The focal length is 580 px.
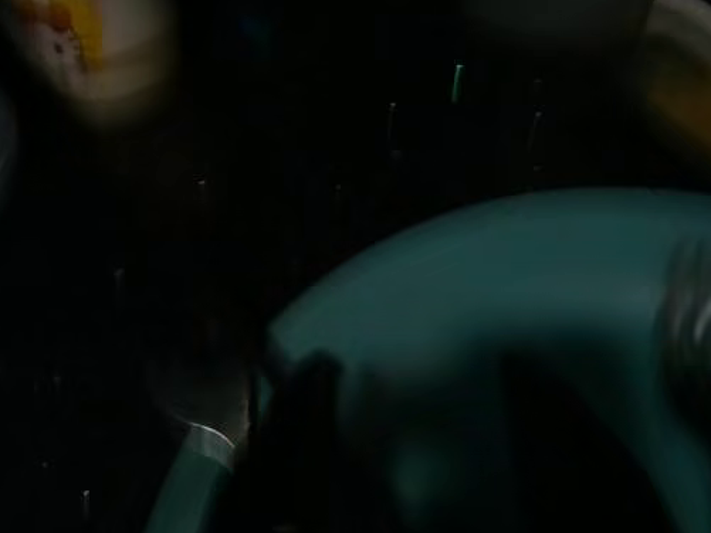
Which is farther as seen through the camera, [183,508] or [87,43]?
[87,43]

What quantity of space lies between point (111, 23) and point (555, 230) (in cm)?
22.5

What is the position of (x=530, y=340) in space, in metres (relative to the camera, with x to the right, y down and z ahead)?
(0.049, 0.021, 0.161)

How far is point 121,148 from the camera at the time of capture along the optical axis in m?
0.271

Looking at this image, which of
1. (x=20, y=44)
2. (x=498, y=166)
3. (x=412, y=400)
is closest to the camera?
(x=412, y=400)

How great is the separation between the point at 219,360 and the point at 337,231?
0.243 feet

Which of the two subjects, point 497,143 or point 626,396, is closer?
point 626,396

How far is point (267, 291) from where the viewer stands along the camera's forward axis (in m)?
0.199

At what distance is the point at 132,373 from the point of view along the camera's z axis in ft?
0.602

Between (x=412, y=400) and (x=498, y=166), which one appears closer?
(x=412, y=400)

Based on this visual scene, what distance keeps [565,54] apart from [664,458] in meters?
0.211

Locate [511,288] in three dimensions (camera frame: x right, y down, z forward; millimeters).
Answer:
(46, 7, 168)

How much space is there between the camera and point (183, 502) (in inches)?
5.32

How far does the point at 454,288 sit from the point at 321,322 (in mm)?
40

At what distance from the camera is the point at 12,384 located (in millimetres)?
187

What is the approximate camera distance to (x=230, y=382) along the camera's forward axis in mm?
154

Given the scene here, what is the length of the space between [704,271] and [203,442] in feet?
0.467

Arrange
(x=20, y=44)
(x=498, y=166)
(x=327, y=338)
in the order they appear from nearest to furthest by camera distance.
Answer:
1. (x=327, y=338)
2. (x=498, y=166)
3. (x=20, y=44)

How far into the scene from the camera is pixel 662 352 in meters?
0.151

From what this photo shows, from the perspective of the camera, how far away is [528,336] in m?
0.162

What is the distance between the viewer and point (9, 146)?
26.1cm

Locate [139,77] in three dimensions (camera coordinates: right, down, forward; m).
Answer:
(-0.110, -0.096, 0.296)

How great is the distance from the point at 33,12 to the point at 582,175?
0.811 feet
